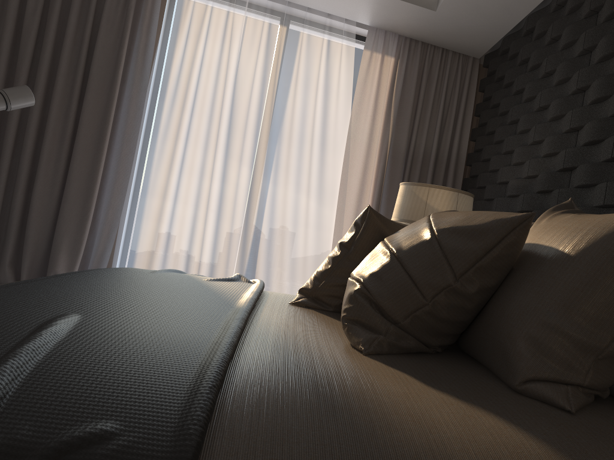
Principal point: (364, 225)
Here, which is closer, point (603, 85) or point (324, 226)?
point (603, 85)

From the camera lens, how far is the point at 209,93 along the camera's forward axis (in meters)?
3.75

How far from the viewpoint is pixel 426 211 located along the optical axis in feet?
9.29

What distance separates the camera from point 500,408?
971 mm

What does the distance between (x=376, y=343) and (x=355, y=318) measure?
9cm

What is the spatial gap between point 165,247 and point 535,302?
123 inches

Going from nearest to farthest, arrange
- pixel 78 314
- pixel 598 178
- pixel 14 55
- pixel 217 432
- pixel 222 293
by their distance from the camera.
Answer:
pixel 217 432
pixel 78 314
pixel 222 293
pixel 598 178
pixel 14 55

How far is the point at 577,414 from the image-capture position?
3.35 feet

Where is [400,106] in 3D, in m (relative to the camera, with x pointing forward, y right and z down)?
(4.15, 0.28, -0.93)

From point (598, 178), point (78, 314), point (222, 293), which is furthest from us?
point (598, 178)

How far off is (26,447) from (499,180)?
3.10 meters

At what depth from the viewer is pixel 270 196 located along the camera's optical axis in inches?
155

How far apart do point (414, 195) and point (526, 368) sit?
185 centimetres

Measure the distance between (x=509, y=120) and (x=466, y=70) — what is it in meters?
1.10

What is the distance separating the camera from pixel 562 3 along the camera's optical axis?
2982mm

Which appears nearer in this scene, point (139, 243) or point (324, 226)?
point (139, 243)

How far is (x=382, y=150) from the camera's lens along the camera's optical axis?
13.3 ft

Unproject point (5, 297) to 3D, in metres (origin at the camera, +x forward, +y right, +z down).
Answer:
(1.13, -0.77, 0.16)

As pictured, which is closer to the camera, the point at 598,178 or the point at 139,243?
the point at 598,178

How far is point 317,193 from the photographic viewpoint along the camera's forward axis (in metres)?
4.02

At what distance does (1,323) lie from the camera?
926 mm

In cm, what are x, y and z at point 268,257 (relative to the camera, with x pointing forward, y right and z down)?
(392, -72, 25)

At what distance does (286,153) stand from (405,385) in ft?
10.1
